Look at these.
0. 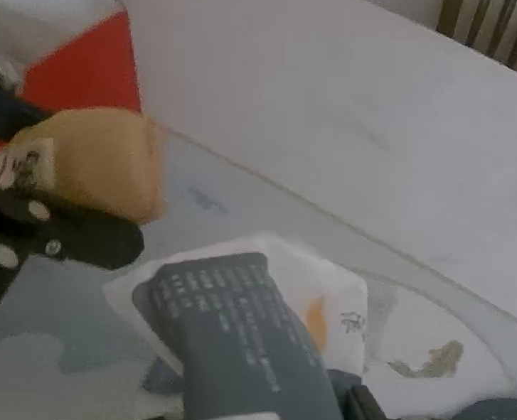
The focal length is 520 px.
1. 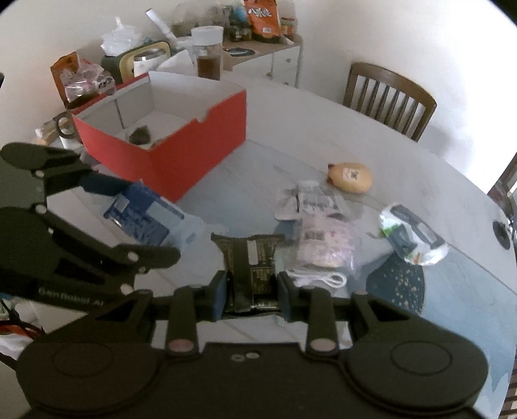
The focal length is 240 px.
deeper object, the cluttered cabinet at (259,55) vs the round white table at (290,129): the cluttered cabinet
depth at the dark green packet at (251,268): 14.2 cm
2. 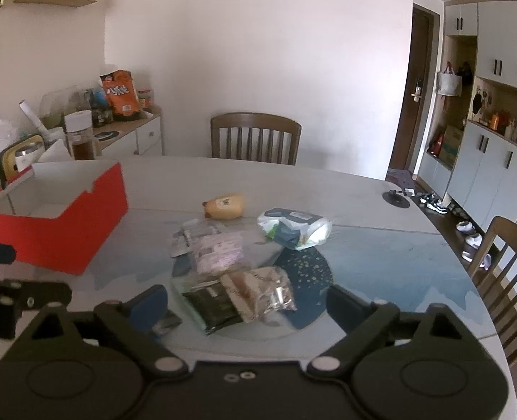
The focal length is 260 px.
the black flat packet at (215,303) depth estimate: 29.6 cm
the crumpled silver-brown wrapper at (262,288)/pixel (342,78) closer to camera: the crumpled silver-brown wrapper at (262,288)
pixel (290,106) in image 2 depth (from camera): 127.6 cm
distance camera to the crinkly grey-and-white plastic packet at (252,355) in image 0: 10.3 cm
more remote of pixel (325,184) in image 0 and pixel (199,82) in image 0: pixel (199,82) in image 0
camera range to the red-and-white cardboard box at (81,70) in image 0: 34.2 cm
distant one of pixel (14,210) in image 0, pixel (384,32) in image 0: pixel (384,32) in image 0
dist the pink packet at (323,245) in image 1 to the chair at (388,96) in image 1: 108.4 cm
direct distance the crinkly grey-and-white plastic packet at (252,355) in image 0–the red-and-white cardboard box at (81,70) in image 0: 29.6 cm
